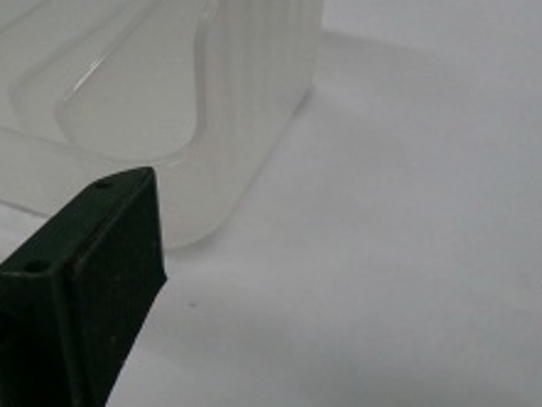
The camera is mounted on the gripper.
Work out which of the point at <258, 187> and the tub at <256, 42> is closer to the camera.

The tub at <256, 42>

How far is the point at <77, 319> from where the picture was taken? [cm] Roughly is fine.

About 7 centimetres

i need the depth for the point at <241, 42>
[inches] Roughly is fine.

About 6 inches

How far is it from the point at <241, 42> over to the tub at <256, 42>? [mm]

About 13 millimetres

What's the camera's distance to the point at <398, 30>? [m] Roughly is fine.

About 0.30 metres

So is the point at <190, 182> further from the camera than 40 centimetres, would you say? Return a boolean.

False

